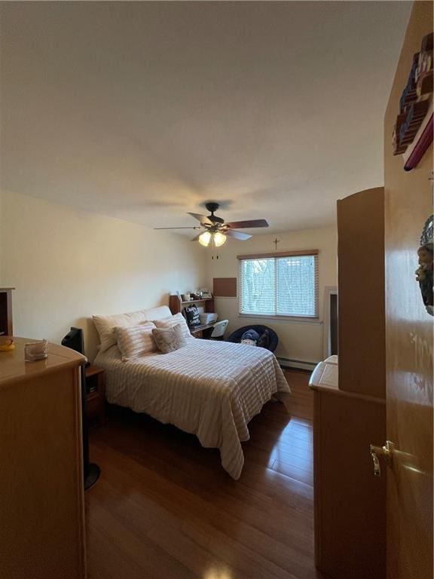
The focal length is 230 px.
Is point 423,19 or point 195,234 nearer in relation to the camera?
point 423,19

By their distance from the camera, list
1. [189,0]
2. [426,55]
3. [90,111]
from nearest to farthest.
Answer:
[426,55] < [189,0] < [90,111]

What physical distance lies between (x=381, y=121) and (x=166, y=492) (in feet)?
8.89

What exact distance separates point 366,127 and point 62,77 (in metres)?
1.56

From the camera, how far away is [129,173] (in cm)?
186

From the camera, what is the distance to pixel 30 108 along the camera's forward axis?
3.88 feet

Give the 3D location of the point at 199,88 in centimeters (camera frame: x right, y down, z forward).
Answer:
(-8, -93, 107)

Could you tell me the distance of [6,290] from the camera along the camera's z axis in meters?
1.75

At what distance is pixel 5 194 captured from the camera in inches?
84.7

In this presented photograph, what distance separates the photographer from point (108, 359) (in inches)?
103

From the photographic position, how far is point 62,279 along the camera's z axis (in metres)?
2.58

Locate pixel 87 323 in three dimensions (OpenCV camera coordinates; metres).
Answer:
(-1.58, 0.42, 2.81)

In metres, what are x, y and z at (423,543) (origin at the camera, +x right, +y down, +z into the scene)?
(0.42, 0.51, 0.47)

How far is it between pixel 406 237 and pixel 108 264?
314 centimetres

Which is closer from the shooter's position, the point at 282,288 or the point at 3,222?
the point at 3,222

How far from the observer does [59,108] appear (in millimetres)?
1186

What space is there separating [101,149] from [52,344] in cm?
126

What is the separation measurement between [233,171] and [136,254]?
2.11 m

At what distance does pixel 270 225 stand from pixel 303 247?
745 millimetres

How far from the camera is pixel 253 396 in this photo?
2.21 m

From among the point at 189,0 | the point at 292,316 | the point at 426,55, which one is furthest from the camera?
the point at 292,316

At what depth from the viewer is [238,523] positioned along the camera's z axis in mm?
1422

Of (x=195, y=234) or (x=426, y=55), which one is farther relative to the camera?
(x=195, y=234)
